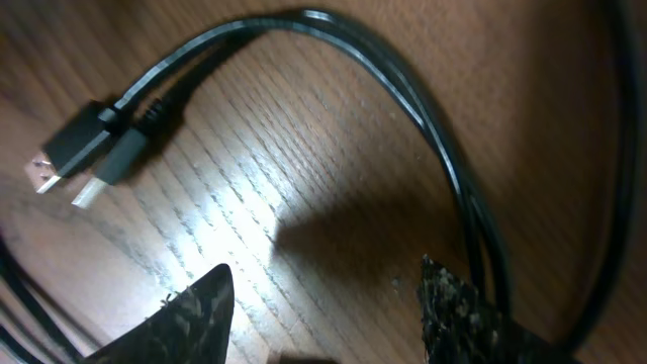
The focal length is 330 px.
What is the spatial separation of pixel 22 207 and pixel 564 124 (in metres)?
0.196

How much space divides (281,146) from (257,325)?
0.066 m

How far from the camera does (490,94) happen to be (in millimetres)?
99

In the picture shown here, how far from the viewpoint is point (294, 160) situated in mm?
111

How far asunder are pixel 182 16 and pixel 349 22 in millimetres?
57

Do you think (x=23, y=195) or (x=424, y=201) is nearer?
(x=424, y=201)

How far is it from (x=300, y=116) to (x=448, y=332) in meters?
0.075

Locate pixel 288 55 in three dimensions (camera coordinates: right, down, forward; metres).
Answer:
(-0.010, -0.041, 0.107)

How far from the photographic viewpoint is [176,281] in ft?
0.403

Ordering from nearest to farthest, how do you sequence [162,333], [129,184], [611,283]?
1. [162,333]
2. [611,283]
3. [129,184]

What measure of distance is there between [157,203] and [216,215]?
0.93 inches

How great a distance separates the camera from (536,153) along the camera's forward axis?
0.325 feet

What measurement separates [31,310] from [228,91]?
0.406 feet

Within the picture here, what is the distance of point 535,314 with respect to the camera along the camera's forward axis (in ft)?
0.343

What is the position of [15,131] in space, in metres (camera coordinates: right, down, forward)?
(-0.118, -0.019, 0.126)

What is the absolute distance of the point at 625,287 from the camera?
10.0cm

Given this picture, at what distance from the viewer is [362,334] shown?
114 mm

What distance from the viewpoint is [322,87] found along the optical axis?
0.106m

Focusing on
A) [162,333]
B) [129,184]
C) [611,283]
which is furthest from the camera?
[129,184]

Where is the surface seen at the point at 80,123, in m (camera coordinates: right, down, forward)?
(-0.084, -0.020, 0.113)

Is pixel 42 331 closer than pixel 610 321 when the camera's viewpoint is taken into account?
No

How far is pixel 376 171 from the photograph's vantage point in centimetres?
10.7

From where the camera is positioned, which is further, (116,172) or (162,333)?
(116,172)
